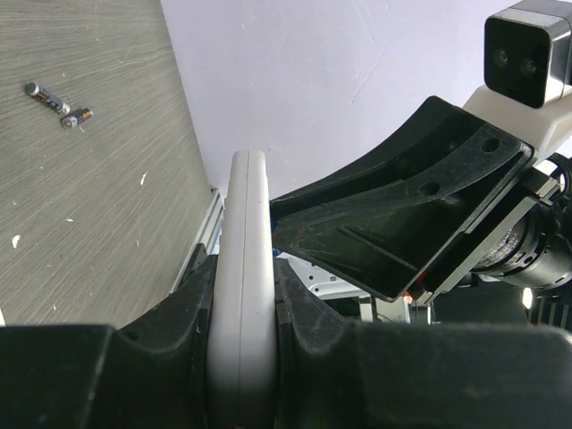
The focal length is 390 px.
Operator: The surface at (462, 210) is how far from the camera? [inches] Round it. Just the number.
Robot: 8
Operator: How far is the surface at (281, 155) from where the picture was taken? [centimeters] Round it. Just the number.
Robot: 79
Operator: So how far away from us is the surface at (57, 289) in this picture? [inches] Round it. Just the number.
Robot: 12
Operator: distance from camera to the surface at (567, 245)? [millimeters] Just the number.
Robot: 246
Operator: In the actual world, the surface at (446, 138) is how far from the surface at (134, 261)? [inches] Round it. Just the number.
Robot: 14
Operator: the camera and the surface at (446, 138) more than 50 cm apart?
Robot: no
